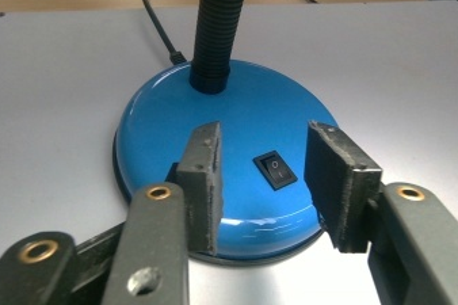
Question: Camera-to-black rocker switch range? Give it in metres. No need to be exact.
Answer: approx. 0.15 metres

Question: Okay, and how long is the black rocker switch? Give it in metres. No need to be exact.
Answer: approx. 0.02 metres

